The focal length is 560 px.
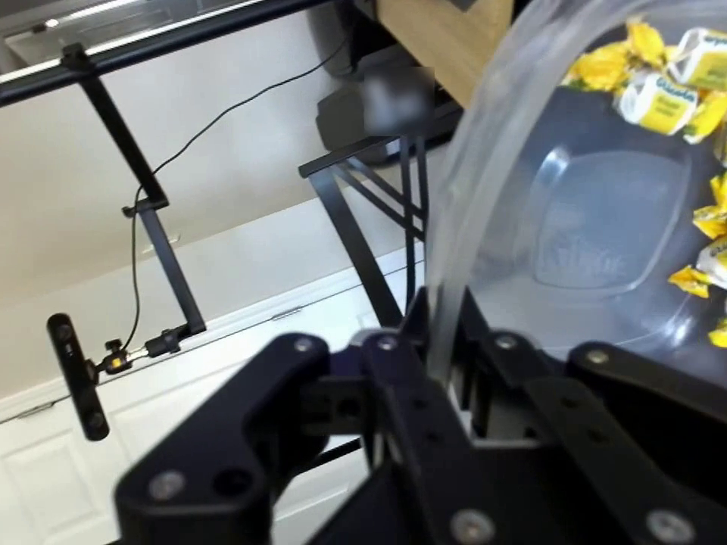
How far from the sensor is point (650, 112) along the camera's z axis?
0.608 ft

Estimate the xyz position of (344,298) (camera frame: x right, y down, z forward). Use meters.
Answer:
(-0.075, 0.100, 2.114)

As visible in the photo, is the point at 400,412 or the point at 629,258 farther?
the point at 629,258

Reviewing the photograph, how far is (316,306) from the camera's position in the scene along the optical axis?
2099 millimetres

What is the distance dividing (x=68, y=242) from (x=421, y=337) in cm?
193.7

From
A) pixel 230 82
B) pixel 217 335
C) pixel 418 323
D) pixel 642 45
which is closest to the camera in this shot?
pixel 418 323

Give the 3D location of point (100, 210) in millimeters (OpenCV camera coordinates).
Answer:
(-866, -203, 1792)

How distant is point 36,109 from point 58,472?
1311 mm

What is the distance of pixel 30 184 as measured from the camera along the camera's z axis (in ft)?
5.62

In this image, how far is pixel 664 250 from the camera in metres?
0.22

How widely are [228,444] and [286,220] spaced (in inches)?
74.46

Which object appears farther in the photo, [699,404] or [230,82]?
[230,82]

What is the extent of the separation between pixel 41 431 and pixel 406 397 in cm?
227.5

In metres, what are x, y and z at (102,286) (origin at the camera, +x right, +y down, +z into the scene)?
(-0.889, 0.048, 1.856)

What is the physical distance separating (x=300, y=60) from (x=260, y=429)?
1.82 m

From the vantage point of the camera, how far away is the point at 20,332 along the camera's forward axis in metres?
1.84

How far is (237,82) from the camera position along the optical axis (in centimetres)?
173.8

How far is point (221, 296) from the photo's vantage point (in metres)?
1.99

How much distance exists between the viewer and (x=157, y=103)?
1697mm

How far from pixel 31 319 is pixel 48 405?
1.091 feet

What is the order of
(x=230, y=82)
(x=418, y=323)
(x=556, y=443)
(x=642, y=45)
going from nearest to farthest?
(x=556, y=443), (x=418, y=323), (x=642, y=45), (x=230, y=82)

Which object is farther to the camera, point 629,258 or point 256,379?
point 629,258

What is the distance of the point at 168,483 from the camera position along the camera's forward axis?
0.08 meters
